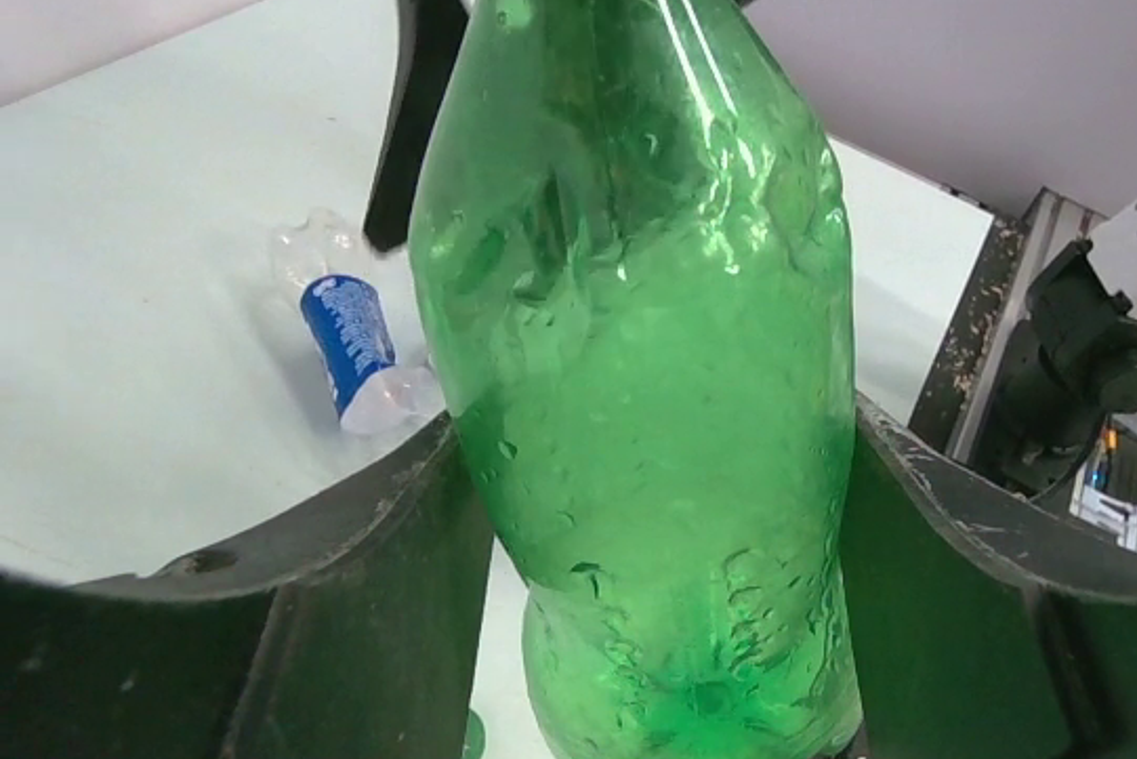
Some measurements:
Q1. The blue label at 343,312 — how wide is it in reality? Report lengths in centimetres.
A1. 3.8 cm

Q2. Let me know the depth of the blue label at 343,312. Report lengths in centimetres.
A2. 46.8 cm

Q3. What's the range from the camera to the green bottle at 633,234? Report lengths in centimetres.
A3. 9.6 cm

